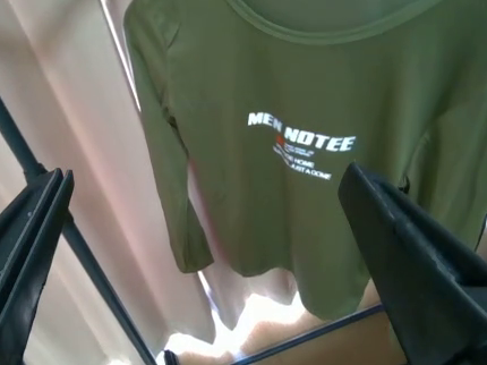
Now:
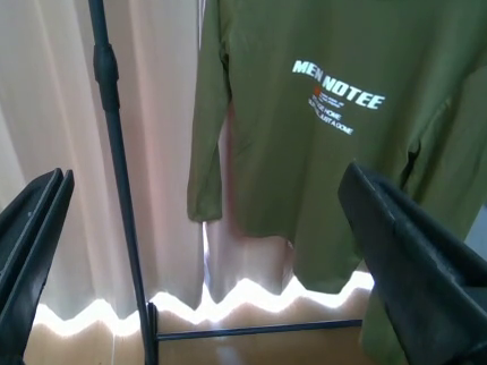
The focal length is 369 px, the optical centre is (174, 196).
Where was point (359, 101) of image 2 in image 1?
[330, 147]
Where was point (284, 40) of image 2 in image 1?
[230, 96]
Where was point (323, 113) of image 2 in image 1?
[293, 163]
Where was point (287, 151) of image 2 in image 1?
[264, 197]
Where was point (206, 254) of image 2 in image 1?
[208, 292]
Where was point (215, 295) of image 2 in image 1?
[229, 324]
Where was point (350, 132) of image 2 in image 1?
[328, 177]
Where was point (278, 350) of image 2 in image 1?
[306, 362]
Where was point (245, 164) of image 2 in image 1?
[224, 216]
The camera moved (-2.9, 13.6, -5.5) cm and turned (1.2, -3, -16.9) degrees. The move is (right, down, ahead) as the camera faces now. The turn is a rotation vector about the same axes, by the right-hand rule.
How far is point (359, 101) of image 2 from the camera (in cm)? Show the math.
In image 1: (330, 147)
Lens distortion: small
With the camera's turn undone = (330, 147) rotated by (-1.2, 3, 16.9) degrees = (359, 205)
Disparity in y = 205 - 101 = 104 px
Pixels from centre = 205 - 196 = 9 px
Depth = (focal length * move down - pixels from centre * move ahead) / disparity = (369 * 13.6 - 9 * (-5.5)) / 104 = (5018.4 - (-49.5)) / 104 = 5067.9 / 104 = 48.7 cm
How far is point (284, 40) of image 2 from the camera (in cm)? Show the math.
In image 1: (230, 96)
Lens distortion: small
With the camera's turn undone = (230, 96) rotated by (-1.2, 3, 16.9) degrees = (275, 127)
Disparity in y = 127 - 40 = 87 px
Pixels from centre = 127 - 196 = -69 px
Depth = (focal length * move down - pixels from centre * move ahead) / disparity = (369 * 13.6 - (-69) * (-5.5)) / 87 = (5018.4 - 379.5) / 87 = 4638.9 / 87 = 53.3 cm
